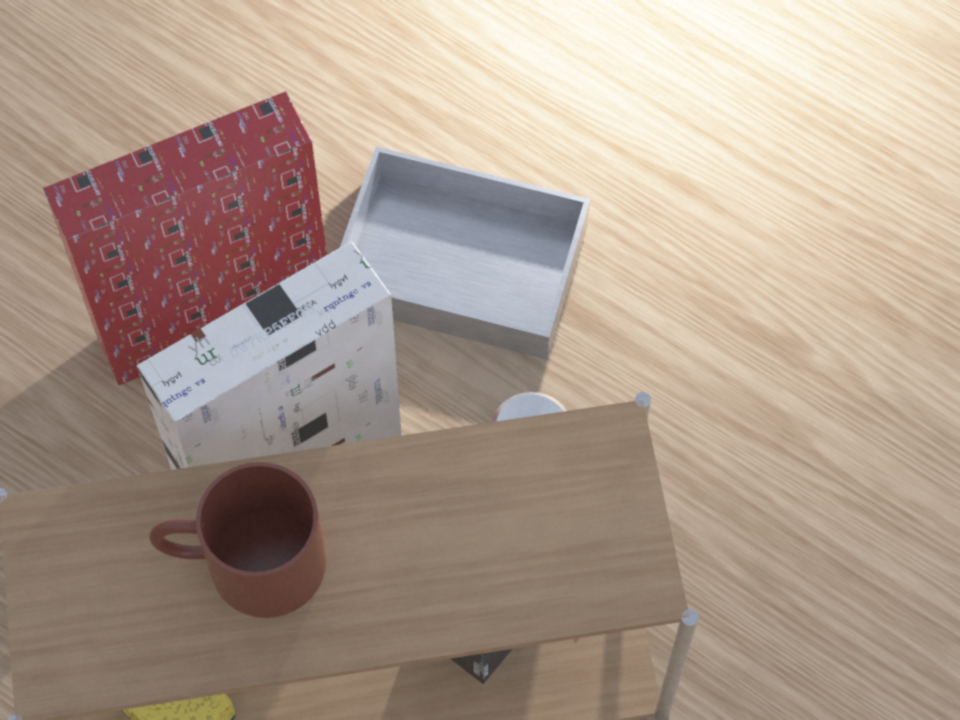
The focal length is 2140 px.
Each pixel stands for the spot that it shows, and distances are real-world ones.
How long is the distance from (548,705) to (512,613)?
0.795 feet

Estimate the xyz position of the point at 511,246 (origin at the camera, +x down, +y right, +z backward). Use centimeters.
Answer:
(-10.2, 2.8, -192.0)

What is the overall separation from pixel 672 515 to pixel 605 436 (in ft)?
0.855

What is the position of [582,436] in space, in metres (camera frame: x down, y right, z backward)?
(0.056, 0.075, -1.574)

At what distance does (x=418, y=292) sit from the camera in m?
1.900

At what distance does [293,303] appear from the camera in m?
1.563

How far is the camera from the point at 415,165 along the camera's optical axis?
1917 millimetres

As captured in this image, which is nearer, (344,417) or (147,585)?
(147,585)

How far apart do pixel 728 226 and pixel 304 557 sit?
2.118ft

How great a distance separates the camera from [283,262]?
71.15 inches

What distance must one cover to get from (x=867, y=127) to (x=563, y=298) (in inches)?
13.42

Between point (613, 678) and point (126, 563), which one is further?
point (613, 678)

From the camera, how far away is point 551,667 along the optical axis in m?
1.748

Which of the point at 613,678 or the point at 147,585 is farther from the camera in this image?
the point at 613,678

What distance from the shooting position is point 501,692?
173.9cm

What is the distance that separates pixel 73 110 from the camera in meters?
1.983

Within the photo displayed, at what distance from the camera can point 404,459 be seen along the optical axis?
1566 millimetres

